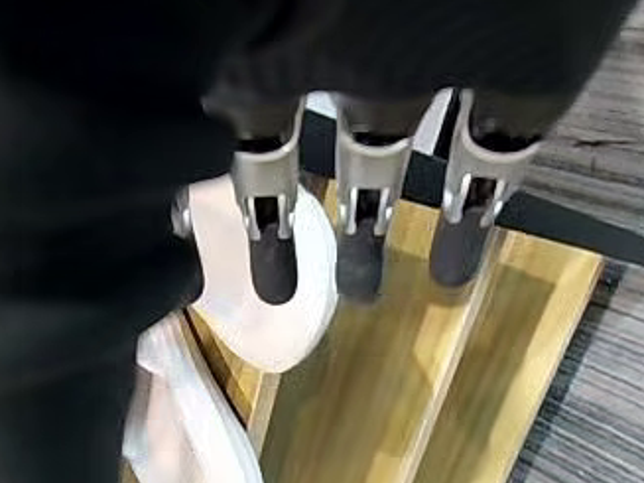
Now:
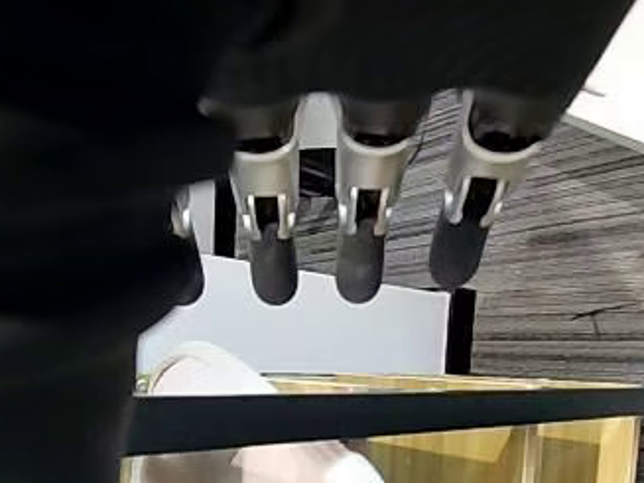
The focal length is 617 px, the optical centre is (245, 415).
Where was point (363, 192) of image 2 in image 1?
on the gripper
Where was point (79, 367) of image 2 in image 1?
on the gripper
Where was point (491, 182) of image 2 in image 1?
on the gripper
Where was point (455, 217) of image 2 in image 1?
on the gripper
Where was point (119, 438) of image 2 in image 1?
on the gripper
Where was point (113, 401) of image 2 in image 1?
on the gripper
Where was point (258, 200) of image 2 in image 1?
on the gripper
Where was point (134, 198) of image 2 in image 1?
on the gripper
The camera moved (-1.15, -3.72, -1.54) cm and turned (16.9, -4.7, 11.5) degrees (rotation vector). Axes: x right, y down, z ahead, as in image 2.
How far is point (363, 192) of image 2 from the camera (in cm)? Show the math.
In image 1: it moves with the camera, so can't triangulate
Depth ≈ 15.5 cm
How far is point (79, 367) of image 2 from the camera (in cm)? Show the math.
In image 1: it moves with the camera, so can't triangulate
Depth ≈ 5.3 cm
